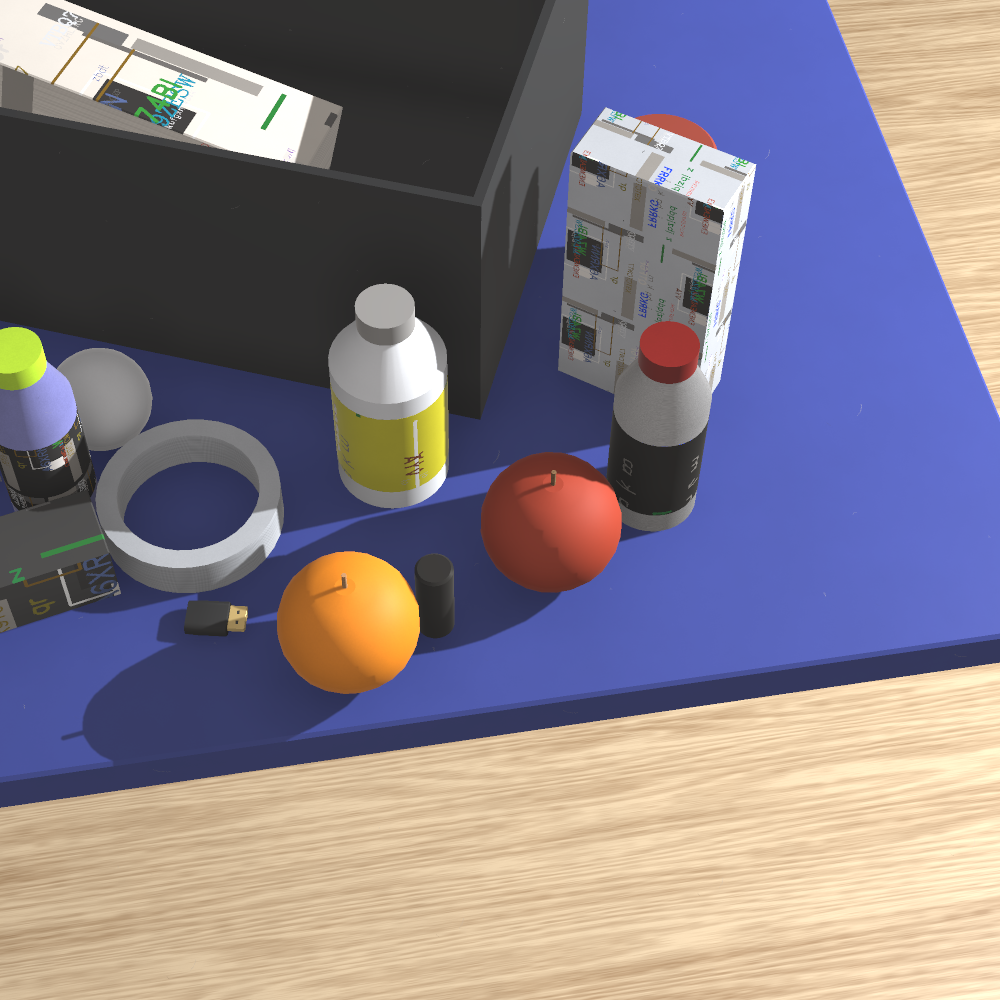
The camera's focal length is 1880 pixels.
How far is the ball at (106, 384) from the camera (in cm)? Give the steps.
Real size ≈ 5.3 cm
Edges: (92, 348), (128, 440)
Size in the image = √((128 − 92)² + (440 − 348)²) = 99 px
Depth = focal length × real size ÷ size in the image = 1880 × 5.3 ÷ 99 = 100.6 cm
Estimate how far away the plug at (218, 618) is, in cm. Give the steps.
Real size ≈ 3.1 cm
Edges: (185, 617), (246, 620)
Size in the image = √((246 − 185)² + (620 − 617)²) = 61 px
Depth = focal length × real size ÷ size in the image = 1880 × 3.1 ÷ 61 = 95.5 cm
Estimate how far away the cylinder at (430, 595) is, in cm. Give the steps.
Real size ≈ 1.9 cm
Edges: (415, 595), (453, 595)
Size in the image = 453 − 415 = 38 px
Depth = focal length × real size ÷ size in the image = 1880 × 1.9 ÷ 38 = 94.0 cm
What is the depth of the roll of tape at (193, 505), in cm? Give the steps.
Real size ≈ 9.7 cm
Edges: (99, 521), (281, 491)
Size in the image = √((281 − 99)² + (521 − 491)²) = 184 px
Depth = focal length × real size ÷ size in the image = 1880 × 9.7 ÷ 184 = 99.1 cm
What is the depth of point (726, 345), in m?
1.10
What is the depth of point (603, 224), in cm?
97.5
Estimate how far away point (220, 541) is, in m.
0.99
